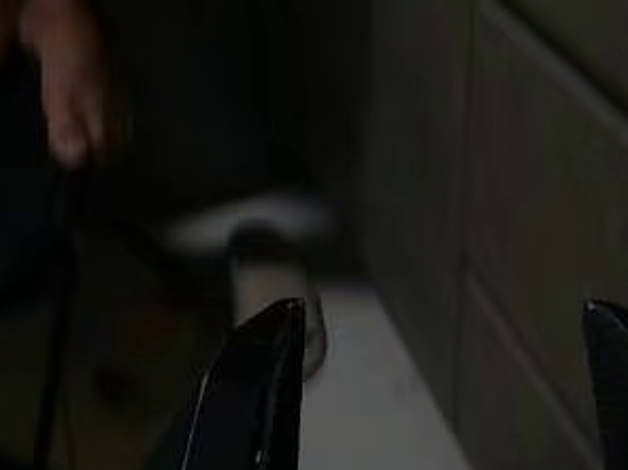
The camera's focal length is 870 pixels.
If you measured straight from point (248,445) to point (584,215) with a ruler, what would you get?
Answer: 432 mm.
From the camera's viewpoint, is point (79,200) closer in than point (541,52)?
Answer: No.
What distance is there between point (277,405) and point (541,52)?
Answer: 428 mm.
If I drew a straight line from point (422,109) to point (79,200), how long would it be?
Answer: 301 mm.
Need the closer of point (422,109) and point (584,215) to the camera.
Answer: Point (584,215).
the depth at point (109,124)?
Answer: 795 mm.
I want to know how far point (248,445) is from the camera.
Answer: 81 mm.
